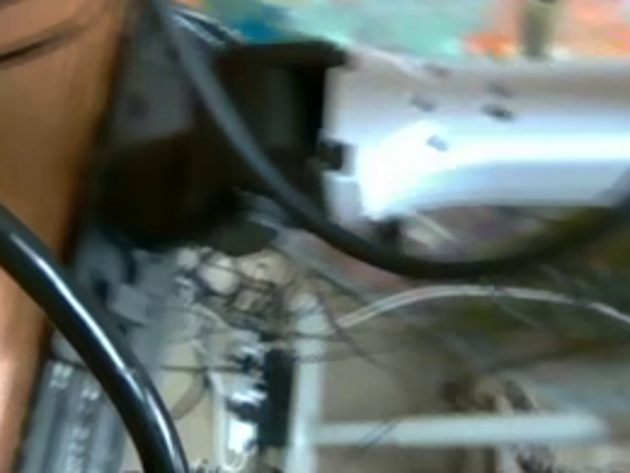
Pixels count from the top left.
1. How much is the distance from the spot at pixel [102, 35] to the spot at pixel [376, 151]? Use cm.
roughly 23.2 centimeters
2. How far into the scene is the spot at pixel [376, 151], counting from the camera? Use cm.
roughly 32.7 centimeters
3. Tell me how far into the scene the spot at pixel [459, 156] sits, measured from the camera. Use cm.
roughly 32.7 centimeters
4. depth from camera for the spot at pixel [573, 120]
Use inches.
roughly 12.9 inches
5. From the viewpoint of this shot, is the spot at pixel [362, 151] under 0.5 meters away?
yes
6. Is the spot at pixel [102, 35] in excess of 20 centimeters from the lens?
yes
